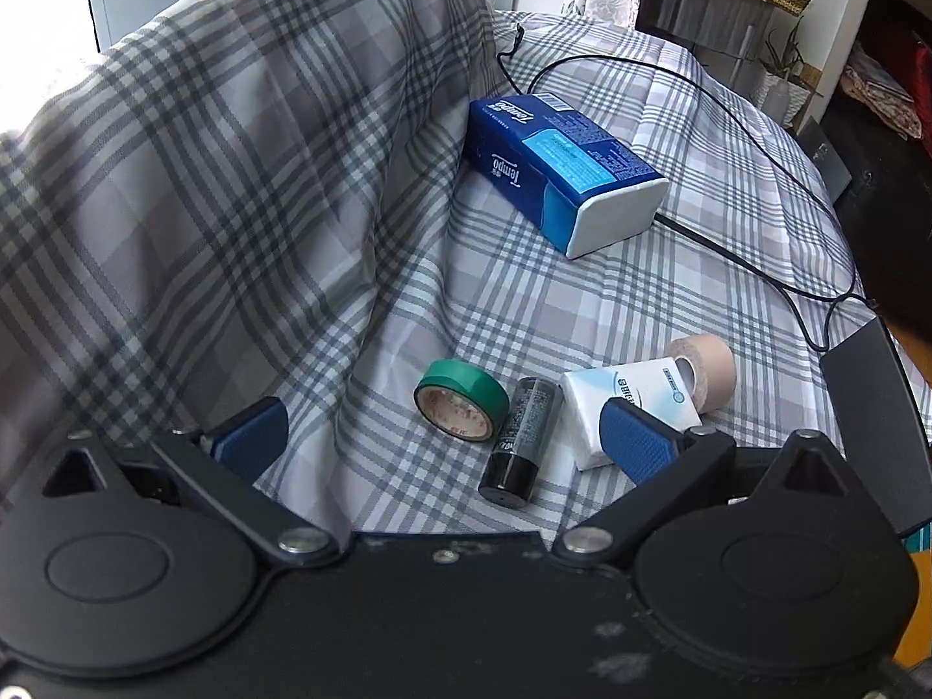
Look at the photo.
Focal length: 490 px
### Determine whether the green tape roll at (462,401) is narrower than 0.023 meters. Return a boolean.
false

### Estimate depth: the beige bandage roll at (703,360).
about 0.249 meters

